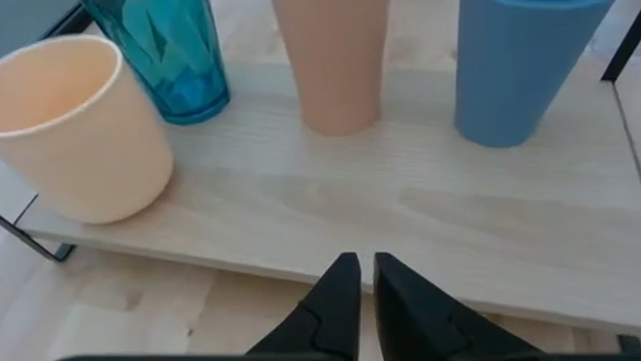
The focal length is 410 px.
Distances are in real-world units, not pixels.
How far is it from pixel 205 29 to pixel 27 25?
307.5 centimetres

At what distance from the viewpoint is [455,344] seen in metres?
0.059

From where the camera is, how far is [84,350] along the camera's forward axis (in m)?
0.269

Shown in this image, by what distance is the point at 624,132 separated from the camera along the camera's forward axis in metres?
0.280

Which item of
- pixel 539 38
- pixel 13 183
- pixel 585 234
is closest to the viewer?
pixel 539 38

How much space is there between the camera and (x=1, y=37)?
258.4cm

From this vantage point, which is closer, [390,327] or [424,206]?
[390,327]

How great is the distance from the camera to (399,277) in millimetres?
87

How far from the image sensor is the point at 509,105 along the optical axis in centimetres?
24.5

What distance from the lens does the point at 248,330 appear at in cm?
26.5

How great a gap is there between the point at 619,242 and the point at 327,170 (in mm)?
183

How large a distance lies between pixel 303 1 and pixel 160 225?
0.550 ft

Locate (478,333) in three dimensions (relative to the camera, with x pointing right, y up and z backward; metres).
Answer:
(0.025, -0.024, -0.061)

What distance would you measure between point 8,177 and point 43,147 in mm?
236

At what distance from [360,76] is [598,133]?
17.4 centimetres

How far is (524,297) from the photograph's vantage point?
8.46 inches

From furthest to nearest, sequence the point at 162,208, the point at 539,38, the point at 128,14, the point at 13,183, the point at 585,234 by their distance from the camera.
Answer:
the point at 13,183 > the point at 162,208 > the point at 128,14 > the point at 585,234 > the point at 539,38

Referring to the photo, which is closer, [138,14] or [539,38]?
[539,38]

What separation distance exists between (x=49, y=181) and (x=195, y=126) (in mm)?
124

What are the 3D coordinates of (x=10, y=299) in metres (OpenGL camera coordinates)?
(-0.230, -0.089, -0.300)

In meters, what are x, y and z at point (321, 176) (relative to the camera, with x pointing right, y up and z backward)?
(0.001, 0.002, -0.285)

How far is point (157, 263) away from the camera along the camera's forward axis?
1.003 ft

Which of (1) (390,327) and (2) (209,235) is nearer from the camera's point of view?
(1) (390,327)
